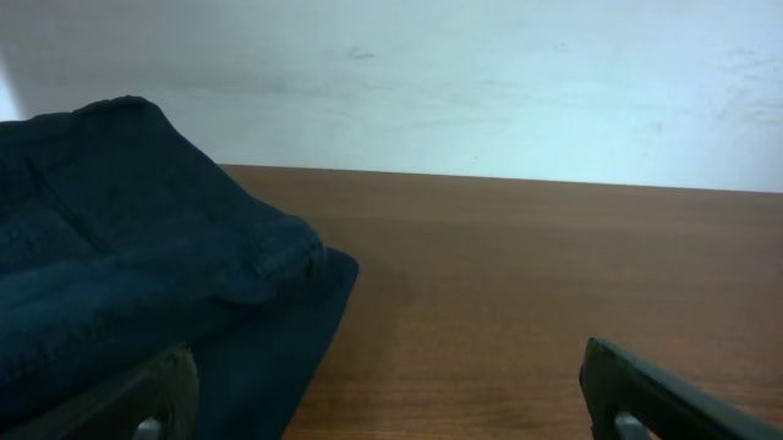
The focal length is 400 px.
| the navy fabric at pixel x=153, y=262 distance from fingertips | 0.146 meters |
